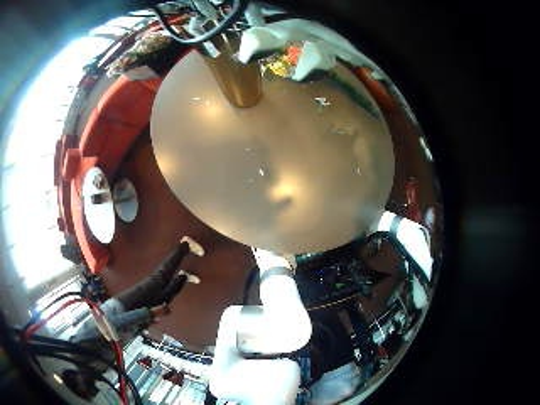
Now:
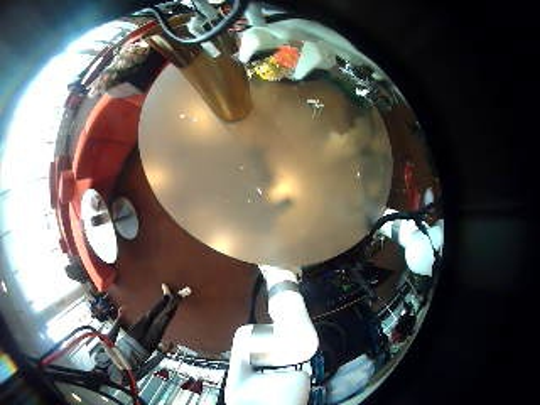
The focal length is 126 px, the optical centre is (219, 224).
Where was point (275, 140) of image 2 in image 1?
[283, 132]
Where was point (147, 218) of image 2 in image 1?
[147, 203]
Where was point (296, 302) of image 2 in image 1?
[288, 288]
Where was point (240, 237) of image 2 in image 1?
[240, 223]
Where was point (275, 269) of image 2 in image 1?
[270, 254]
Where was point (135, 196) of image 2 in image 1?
[138, 180]
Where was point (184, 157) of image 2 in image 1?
[194, 139]
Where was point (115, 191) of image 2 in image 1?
[119, 173]
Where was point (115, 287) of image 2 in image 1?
[108, 270]
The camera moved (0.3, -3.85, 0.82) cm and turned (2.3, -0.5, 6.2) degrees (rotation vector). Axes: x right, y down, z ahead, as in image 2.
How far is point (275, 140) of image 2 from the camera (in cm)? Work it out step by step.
Same point in image 1: (283, 132)
Lens distortion: too large to triangulate
Estimated depth ≈ 25.2 cm
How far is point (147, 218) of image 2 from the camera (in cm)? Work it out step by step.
Same point in image 1: (147, 203)
Lens distortion: too large to triangulate
Estimated depth ≈ 141.2 cm
